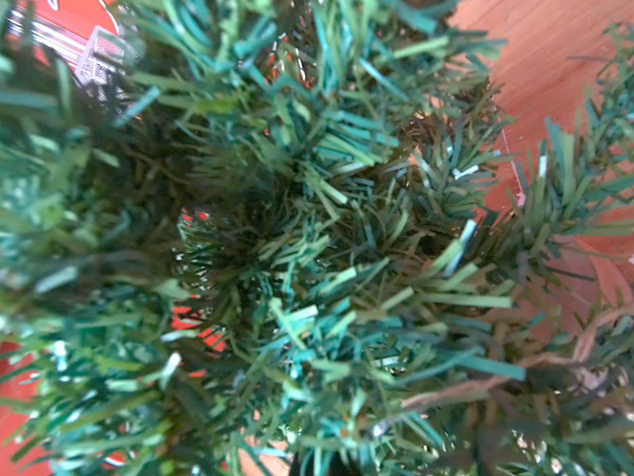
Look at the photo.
Euclidean distance the surface at (35, 184) to the surface at (231, 49): 0.044 metres
the surface at (231, 49) depth (from camera): 0.071 metres
viewer distance to the surface at (382, 9): 0.063 metres
